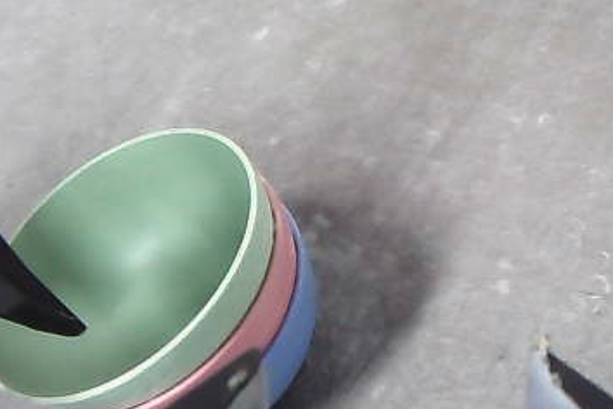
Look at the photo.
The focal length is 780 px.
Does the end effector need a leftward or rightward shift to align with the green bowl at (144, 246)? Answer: To grasp the green bowl at (144, 246), the jaws have to slide left.
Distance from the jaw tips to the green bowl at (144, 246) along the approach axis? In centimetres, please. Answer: For the fingertips to be even with the green bowl at (144, 246), the arm must advance 29.2 centimetres.
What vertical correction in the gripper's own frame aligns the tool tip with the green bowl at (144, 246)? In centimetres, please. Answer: For the arm to point straight at the green bowl at (144, 246), its up/down shift in the tool frame is 10.3 centimetres down.
